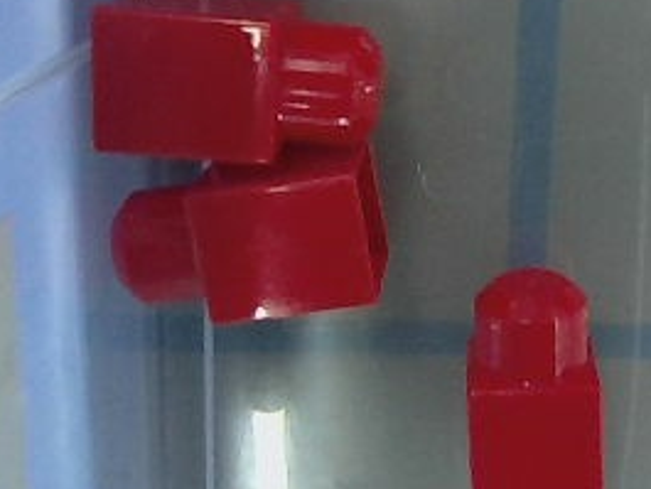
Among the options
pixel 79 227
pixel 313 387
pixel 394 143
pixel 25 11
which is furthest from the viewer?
pixel 313 387

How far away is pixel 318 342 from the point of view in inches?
11.64

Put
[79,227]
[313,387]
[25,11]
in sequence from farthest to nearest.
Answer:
[313,387] > [79,227] > [25,11]

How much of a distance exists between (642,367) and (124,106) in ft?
0.47

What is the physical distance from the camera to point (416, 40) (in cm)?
26.5

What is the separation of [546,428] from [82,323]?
0.341 ft

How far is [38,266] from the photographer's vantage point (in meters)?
0.23

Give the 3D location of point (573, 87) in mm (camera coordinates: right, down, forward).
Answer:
(59, -37, 265)

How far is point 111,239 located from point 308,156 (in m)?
0.05

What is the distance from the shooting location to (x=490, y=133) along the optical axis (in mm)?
272

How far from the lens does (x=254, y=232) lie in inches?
9.74

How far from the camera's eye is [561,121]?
26.9 cm

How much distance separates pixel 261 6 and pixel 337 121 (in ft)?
0.11

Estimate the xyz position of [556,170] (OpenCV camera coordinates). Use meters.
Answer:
(0.056, -0.018, 0.274)

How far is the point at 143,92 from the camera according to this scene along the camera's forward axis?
0.24m

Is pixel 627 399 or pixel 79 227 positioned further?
pixel 627 399

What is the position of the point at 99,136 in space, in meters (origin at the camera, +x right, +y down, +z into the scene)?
(-0.046, -0.023, 0.243)

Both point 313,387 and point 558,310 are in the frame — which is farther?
point 313,387

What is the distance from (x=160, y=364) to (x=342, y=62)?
101 millimetres

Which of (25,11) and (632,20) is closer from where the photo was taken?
(25,11)

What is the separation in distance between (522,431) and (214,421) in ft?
0.28

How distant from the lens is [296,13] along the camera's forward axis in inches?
10.03

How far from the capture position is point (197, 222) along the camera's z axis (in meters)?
0.25
